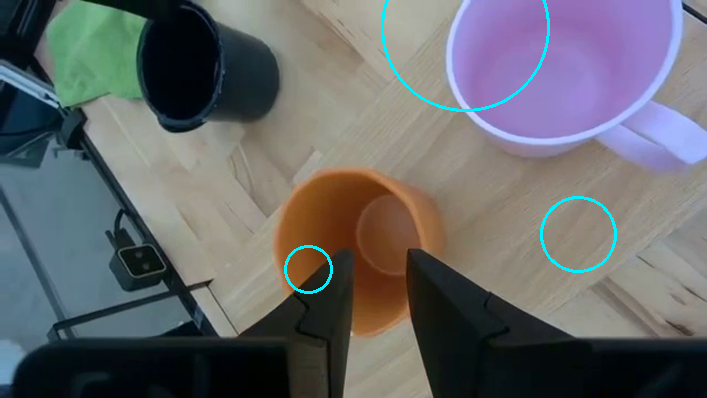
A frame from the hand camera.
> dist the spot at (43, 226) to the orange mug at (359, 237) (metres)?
2.617
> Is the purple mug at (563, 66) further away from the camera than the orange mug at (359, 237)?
no
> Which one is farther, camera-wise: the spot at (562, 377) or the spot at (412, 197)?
spot at (412, 197)
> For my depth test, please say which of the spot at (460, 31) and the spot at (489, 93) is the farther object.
spot at (489, 93)
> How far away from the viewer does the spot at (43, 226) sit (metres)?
2.118
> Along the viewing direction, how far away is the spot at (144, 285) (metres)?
0.410
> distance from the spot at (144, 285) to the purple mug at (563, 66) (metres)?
0.454
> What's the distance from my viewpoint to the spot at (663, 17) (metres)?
0.136
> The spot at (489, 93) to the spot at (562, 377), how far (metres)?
0.218
